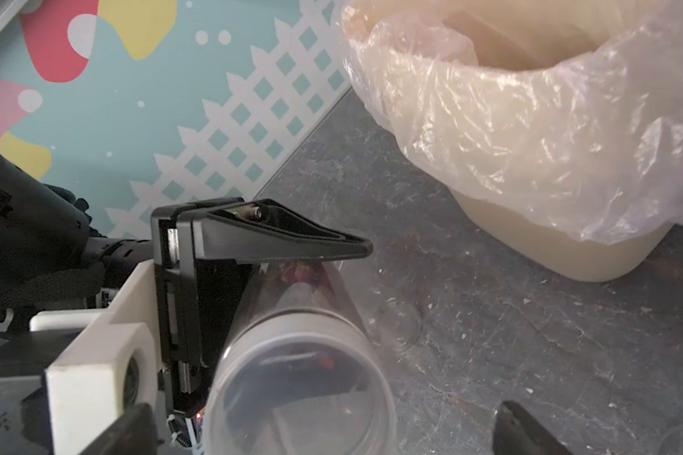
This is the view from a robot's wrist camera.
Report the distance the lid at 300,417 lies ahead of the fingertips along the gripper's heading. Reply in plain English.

Measured along the approach axis, the fingertips are short of the lid at 300,417 by 0.012 m.

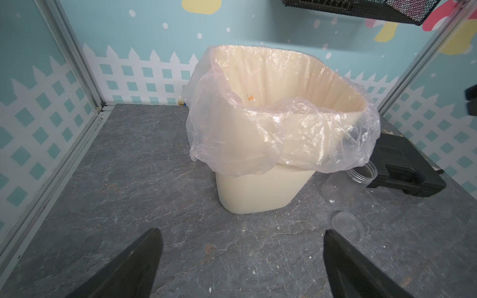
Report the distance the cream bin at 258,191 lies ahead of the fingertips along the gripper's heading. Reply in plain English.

Measured along the approach axis, the fingertips are short of the cream bin at 258,191 by 0.161 m.

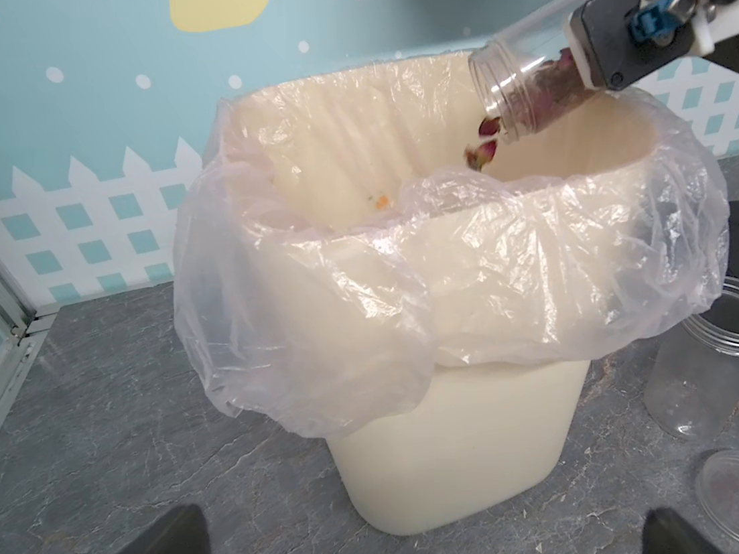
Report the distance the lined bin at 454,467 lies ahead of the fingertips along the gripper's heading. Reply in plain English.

Measured along the approach axis, the fingertips are short of the lined bin at 454,467 by 0.139 m.

